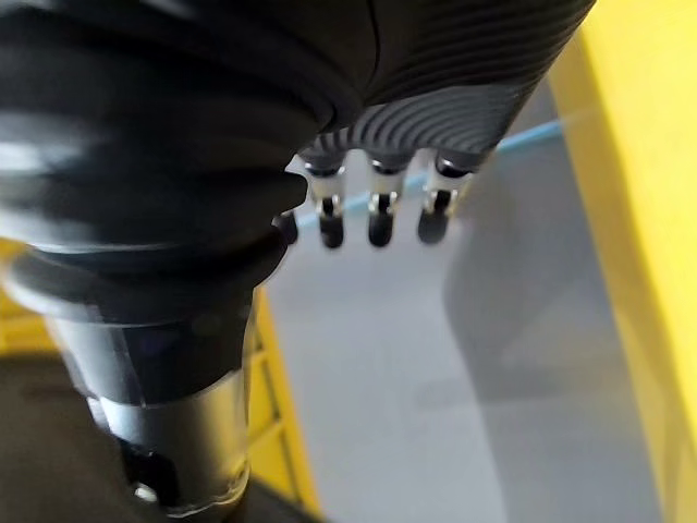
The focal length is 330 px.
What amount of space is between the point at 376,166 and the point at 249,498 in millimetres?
161

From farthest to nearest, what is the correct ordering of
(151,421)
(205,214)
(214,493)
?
(214,493) → (151,421) → (205,214)

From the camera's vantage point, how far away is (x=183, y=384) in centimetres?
7.8

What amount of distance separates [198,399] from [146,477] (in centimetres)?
3.4

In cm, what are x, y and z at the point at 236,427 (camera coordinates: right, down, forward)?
(-3.0, 4.5, 9.7)

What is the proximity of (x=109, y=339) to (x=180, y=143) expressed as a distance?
4.0 centimetres

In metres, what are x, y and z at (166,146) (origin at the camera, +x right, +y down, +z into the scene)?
(-0.027, -0.019, 0.051)

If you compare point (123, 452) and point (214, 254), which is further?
point (123, 452)

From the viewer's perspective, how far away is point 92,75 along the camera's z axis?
43 mm

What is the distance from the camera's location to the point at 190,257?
64mm

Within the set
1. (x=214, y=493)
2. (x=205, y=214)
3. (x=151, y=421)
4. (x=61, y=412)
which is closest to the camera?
(x=205, y=214)

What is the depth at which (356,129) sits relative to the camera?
94 mm

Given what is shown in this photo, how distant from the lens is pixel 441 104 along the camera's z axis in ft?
0.29

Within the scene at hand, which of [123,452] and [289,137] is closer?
[289,137]

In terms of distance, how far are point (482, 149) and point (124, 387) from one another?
12.3cm

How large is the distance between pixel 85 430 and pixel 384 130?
0.777 feet

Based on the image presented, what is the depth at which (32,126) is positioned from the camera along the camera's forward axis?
45mm

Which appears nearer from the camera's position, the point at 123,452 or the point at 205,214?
the point at 205,214

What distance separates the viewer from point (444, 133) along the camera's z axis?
100 millimetres

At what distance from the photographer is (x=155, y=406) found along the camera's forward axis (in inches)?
3.12

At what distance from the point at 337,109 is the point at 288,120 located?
0.038 ft

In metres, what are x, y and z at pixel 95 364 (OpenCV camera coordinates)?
(-0.049, 0.018, 0.067)

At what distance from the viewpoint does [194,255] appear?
6.4 cm
